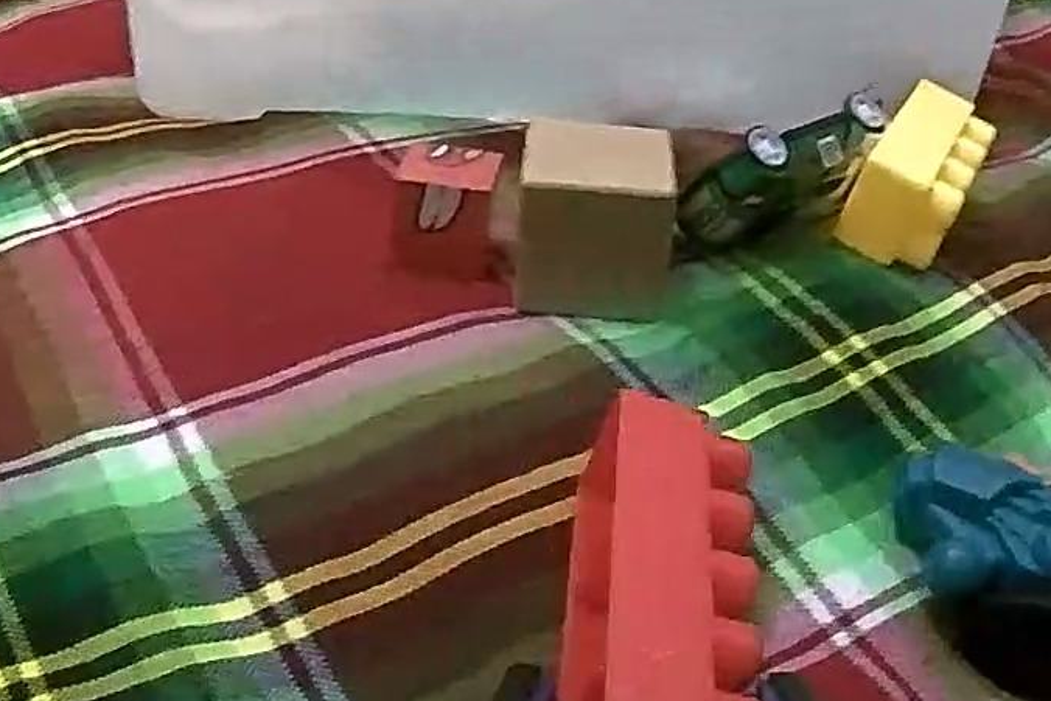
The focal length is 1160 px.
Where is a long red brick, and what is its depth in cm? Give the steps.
Pixel: (655, 656)
Edges: (559, 641), (763, 653)
Apparent size = √((763 - 559)² + (653 - 641)²) = 204 px
Physical size ≈ 2.6 cm
Depth = focal length · physical size / apparent size = 1160 · 2.6 / 204 = 14.8 cm
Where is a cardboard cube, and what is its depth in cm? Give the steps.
Pixel: (591, 219)
Edges: (591, 314), (601, 125)
Apparent size = √((601 - 591)² + (314 - 125)²) = 189 px
Physical size ≈ 3.8 cm
Depth = focal length · physical size / apparent size = 1160 · 3.8 / 189 = 23.3 cm
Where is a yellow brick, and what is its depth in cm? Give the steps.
Pixel: (914, 173)
Edges: (867, 154), (965, 202)
Apparent size = √((965 - 867)² + (202 - 154)²) = 109 px
Physical size ≈ 2.4 cm
Depth = focal length · physical size / apparent size = 1160 · 2.4 / 109 = 25.5 cm
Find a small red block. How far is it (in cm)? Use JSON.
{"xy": [443, 219], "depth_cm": 22.4}
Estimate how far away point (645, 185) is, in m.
0.212
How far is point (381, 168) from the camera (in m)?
0.264
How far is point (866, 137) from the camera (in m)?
0.250
